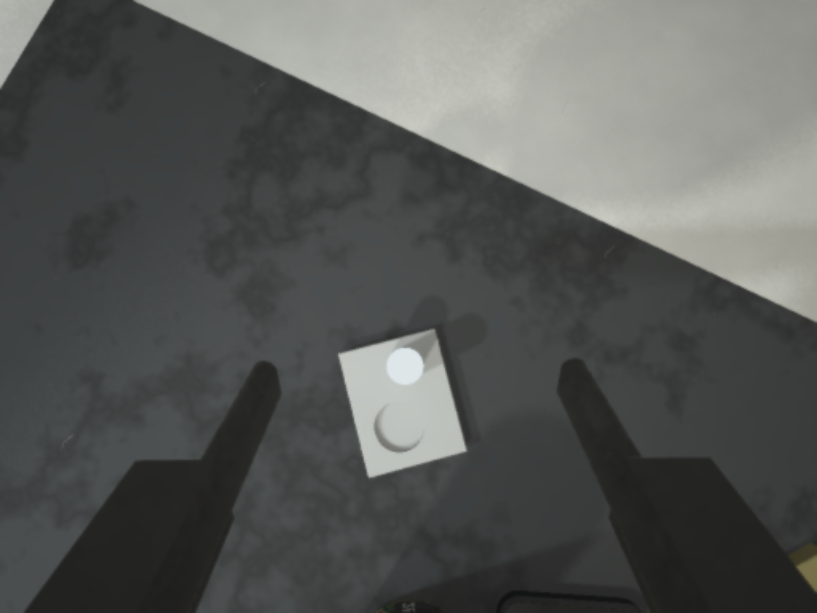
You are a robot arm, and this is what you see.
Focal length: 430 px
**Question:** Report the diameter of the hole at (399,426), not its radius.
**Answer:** 2.6 cm.

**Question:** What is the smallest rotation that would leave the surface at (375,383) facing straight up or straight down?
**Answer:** 0 deg.

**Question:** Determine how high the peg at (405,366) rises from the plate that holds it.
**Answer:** 2.4 cm.

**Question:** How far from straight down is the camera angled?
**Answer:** 5 deg.

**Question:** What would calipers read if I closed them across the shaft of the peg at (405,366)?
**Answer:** 1.7 cm.

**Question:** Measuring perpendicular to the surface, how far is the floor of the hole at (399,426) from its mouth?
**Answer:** 0.3 cm.

